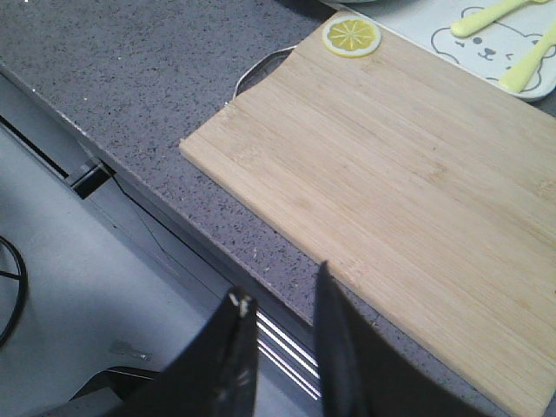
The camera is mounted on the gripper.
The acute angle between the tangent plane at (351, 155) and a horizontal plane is 0 degrees.
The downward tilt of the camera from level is 62 degrees.
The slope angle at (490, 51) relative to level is 1 degree.
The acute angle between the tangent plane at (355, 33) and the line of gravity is 88 degrees.
